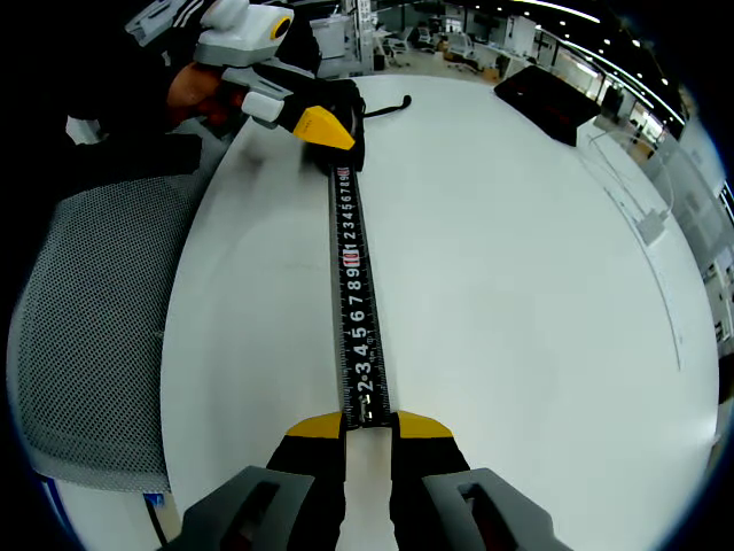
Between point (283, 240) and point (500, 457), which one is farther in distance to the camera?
point (283, 240)

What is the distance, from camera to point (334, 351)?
0.146 meters

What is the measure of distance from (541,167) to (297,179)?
0.303m

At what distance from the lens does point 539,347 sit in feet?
0.457

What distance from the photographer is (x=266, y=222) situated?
19.7cm

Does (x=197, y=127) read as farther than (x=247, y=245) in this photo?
Yes

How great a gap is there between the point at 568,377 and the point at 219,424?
0.825ft

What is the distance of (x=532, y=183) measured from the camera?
21.2 centimetres

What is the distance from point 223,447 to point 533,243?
291mm

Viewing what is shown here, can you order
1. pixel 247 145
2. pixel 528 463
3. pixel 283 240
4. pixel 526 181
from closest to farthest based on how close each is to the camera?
1. pixel 528 463
2. pixel 283 240
3. pixel 526 181
4. pixel 247 145

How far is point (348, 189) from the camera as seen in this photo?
0.190 meters

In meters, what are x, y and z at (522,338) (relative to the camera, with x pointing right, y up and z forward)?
(0.106, -0.032, 0.143)

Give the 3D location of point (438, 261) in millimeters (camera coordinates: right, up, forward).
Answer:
(50, 22, 171)

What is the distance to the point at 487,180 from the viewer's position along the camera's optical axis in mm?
210

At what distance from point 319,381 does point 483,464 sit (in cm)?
11.7

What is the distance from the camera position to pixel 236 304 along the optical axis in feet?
0.534

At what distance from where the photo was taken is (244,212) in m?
0.205
